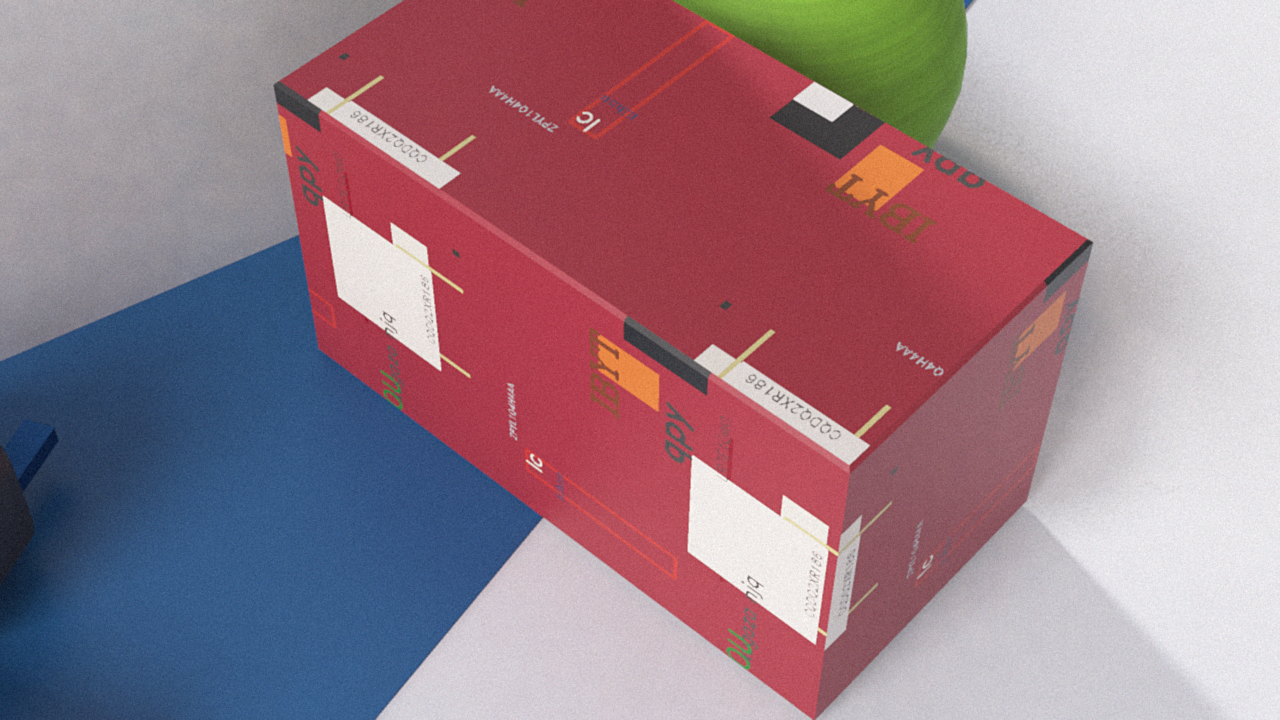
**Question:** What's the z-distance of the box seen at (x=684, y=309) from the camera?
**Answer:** 31.6 centimeters

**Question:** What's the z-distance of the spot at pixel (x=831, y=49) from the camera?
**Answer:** 37.9 centimeters

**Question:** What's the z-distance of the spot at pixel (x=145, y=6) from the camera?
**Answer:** 36.5 centimeters

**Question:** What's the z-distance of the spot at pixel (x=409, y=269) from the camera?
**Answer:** 35.6 centimeters

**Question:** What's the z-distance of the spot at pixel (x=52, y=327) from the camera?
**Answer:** 40.5 centimeters

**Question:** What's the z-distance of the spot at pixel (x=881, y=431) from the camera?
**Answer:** 30.0 centimeters

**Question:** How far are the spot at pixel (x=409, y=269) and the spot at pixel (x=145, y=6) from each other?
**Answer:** 7.0 centimeters

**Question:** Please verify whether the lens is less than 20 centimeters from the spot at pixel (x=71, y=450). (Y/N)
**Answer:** N

